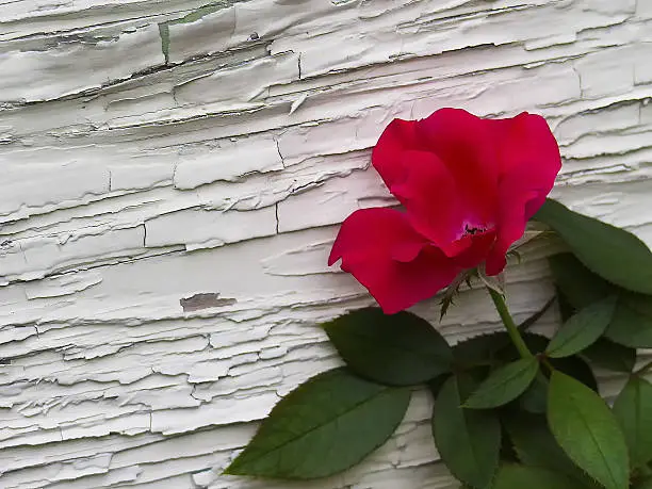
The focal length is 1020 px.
The green stem seen at <509, 324> appears at a camera distance of 0.33 m.
The green leaf seen at <323, 428> appears at a camera distance of 0.33 m.
The red rose appears at a camera distance of 0.31 m.
The red petal seen at <521, 177> appears at a camera distance of 0.30 m.
The real-world width of the green leaf seen at <323, 428> is close to 0.03 m.
